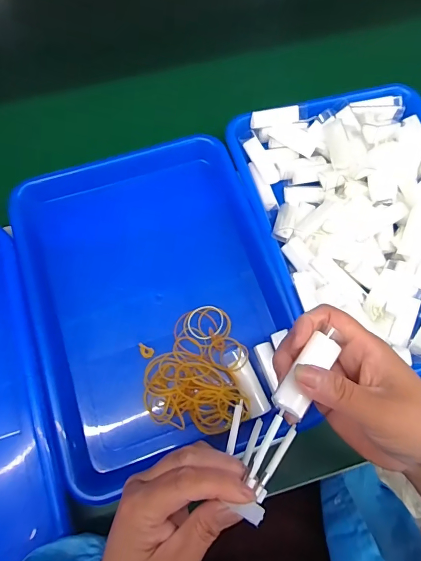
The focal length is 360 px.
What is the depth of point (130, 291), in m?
0.360
